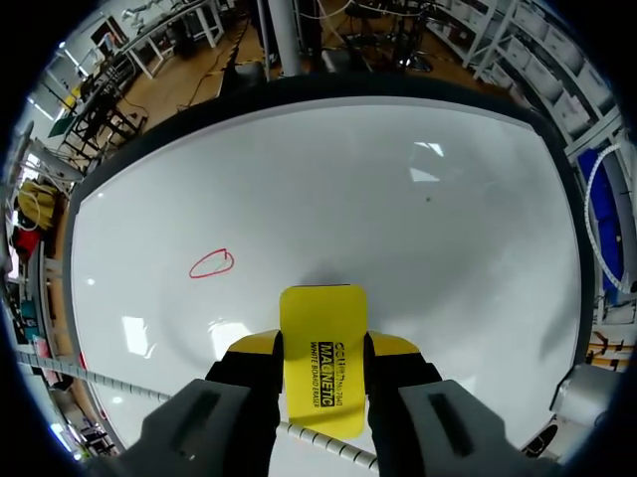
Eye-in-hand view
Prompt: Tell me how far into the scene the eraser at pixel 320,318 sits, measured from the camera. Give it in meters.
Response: about 0.100 m

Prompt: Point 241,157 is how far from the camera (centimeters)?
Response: about 17.2 cm

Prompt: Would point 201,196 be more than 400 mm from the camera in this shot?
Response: no

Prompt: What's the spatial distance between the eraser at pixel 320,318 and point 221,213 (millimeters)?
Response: about 124 mm

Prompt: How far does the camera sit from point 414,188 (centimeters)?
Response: about 16.1 cm

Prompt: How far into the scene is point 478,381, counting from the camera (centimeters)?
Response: about 12.7 cm

